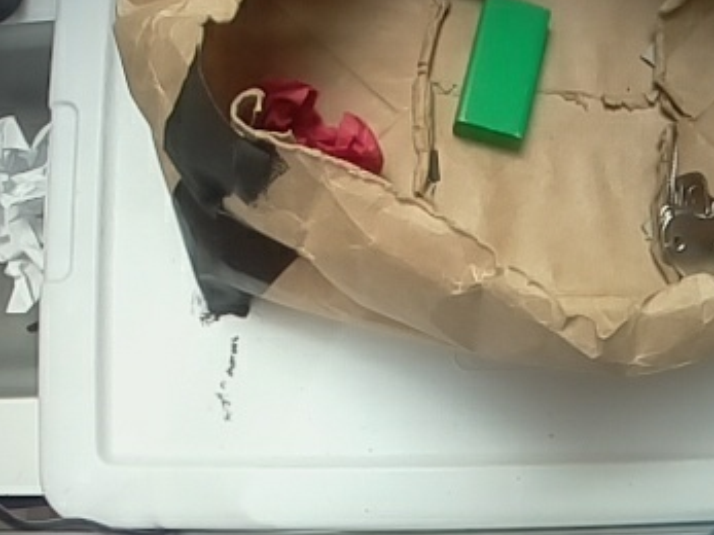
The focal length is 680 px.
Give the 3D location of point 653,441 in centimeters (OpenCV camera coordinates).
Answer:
(12.2, 7.1, 26.6)

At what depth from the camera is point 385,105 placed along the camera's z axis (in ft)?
1.00

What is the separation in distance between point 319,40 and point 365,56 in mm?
22

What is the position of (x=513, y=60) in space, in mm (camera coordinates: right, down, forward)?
(66, -88, 292)

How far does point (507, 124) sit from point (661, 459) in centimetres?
15.4

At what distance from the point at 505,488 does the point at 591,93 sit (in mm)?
176

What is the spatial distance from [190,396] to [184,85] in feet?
0.49

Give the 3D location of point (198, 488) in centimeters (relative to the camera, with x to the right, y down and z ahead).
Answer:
(-6.7, 9.2, 28.1)

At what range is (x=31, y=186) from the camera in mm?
345

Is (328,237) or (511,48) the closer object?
(328,237)

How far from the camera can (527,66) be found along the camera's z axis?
0.956 ft

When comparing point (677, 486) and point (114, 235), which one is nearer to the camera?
point (677, 486)

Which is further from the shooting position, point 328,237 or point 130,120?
point 130,120

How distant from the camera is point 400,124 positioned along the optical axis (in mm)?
302

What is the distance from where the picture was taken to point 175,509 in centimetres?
28.0

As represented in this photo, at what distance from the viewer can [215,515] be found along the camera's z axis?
0.911ft

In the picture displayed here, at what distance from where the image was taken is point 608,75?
302mm

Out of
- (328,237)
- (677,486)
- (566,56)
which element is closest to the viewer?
(328,237)

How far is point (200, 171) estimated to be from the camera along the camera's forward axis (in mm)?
193

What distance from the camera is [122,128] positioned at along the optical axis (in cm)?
31.8

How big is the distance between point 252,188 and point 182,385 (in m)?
0.13

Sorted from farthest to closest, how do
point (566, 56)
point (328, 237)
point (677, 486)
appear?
point (566, 56) > point (677, 486) > point (328, 237)

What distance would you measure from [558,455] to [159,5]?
0.22 meters
